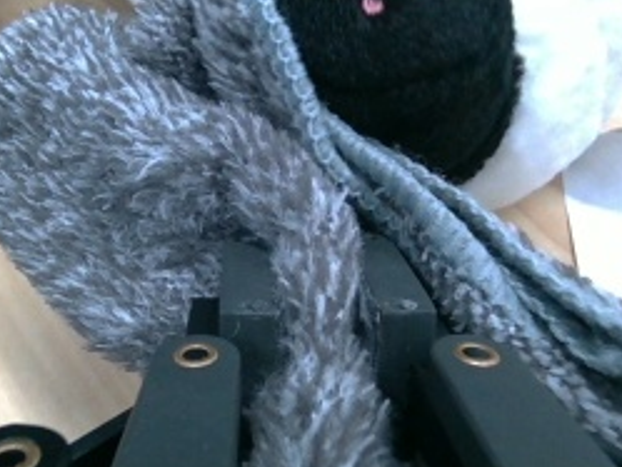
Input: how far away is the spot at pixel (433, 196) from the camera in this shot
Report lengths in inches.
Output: 4 in
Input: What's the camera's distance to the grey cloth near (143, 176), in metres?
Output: 0.10 m
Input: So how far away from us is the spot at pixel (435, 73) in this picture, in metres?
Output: 0.12 m
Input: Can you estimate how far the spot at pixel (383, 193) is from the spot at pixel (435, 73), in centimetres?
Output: 4 cm
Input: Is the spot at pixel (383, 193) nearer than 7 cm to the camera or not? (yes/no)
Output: no
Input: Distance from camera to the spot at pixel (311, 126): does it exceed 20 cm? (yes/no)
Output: no
